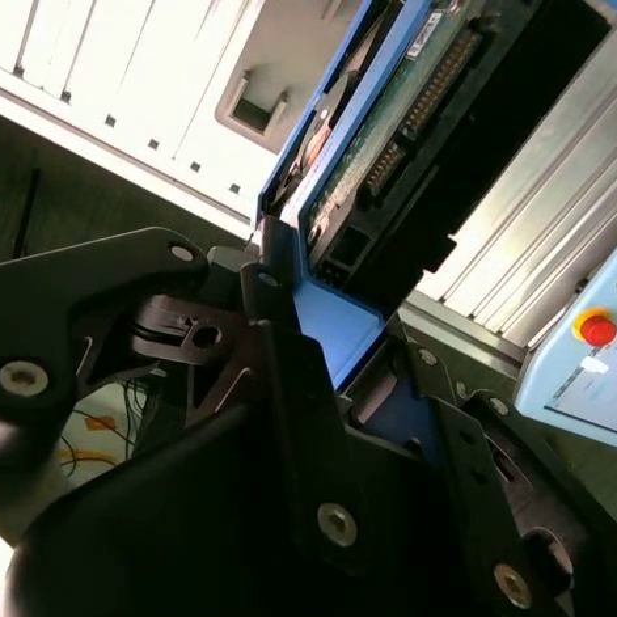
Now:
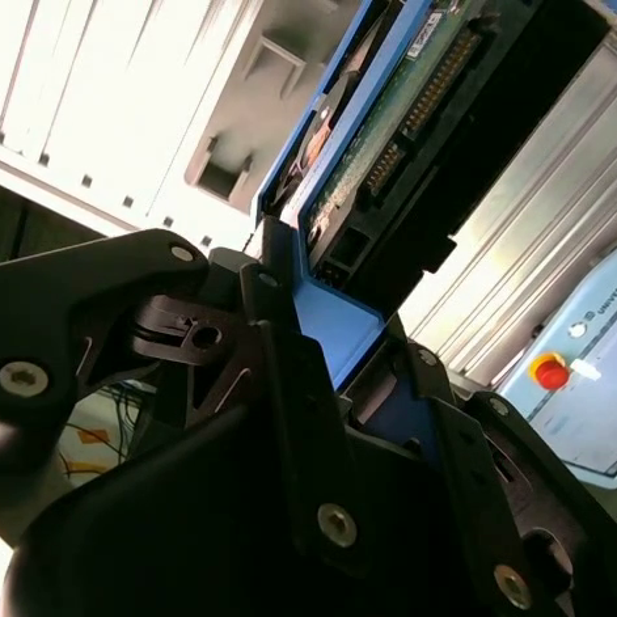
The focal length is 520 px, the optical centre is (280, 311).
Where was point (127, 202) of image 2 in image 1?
[152, 144]
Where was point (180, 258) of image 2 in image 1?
on the gripper
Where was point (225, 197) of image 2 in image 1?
[261, 131]
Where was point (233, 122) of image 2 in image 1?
[268, 54]
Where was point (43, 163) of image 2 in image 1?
[65, 100]
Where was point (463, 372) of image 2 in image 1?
[499, 333]
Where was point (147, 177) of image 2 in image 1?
[173, 118]
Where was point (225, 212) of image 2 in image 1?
[257, 154]
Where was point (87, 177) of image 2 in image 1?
[110, 117]
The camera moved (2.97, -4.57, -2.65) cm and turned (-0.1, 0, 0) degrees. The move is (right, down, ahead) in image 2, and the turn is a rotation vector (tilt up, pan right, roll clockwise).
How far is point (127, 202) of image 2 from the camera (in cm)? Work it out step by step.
Match in image 1: (152, 144)
Lens distortion: small
Corrected for the turn = (152, 144) rotated by (0.1, 0, 0) degrees = (152, 143)
Parallax in y = 143 - 202 = -59 px
Pixels from centre = 143 - 311 = -168 px
Depth = (focal length × move down - pixels from centre × move ahead) / parallax = (520 × (-4.57) - (-168) × (-2.65)) / (-59) = (-2376.4 - 445.2) / (-59) = -2821.6 / (-59) = 47.8 cm
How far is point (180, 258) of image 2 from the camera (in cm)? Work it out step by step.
Match in image 1: it moves with the camera, so can't triangulate
Depth by eye ≈ 10.9 cm
